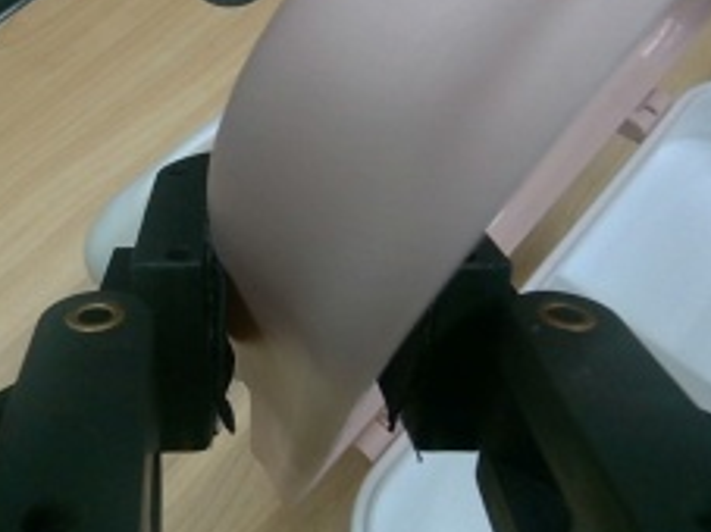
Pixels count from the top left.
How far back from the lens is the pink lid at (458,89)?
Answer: 6.5 cm
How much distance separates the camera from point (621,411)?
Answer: 6.9 cm
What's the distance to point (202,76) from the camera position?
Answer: 39.3 cm
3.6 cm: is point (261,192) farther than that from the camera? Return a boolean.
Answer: true
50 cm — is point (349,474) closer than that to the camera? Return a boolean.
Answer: true
